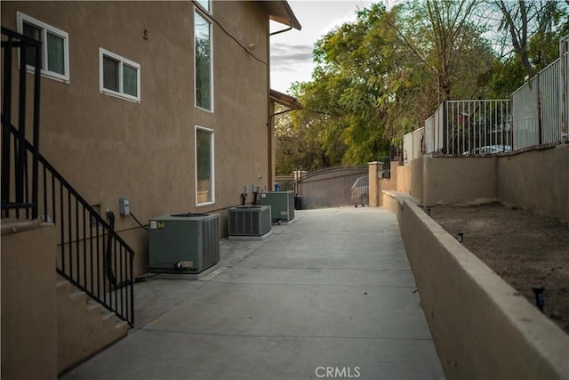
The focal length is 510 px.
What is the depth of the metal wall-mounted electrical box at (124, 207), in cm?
712.1
